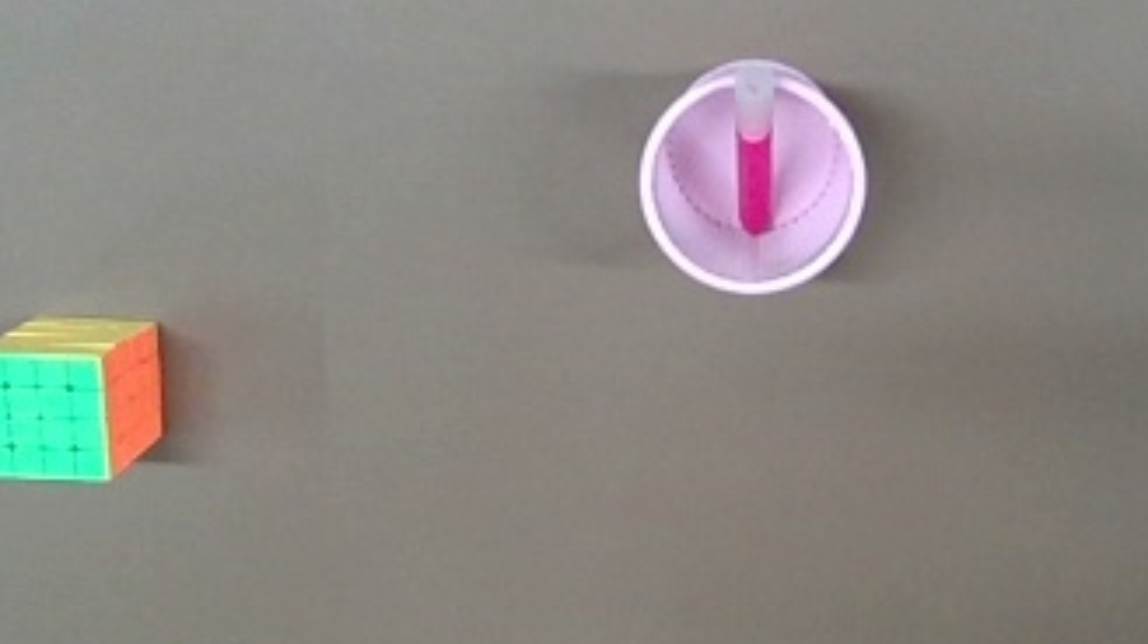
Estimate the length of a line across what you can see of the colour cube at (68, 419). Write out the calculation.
Actual span ≈ 7.4 cm
Edges: (68, 320), (68, 477)
Span in pixels = 477 - 320 = 157 px
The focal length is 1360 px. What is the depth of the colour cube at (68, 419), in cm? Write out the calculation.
Depth = focal length · actual span / span in pixels = 1360 · 7.4 / 157 = 64.1 cm
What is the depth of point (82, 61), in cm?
63.4
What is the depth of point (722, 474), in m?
0.67
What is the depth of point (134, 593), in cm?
69.0
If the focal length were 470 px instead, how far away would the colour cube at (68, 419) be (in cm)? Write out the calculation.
Depth = focal length · actual span / span in pixels = 470 · 7.4 / 157 = 22.2 cm
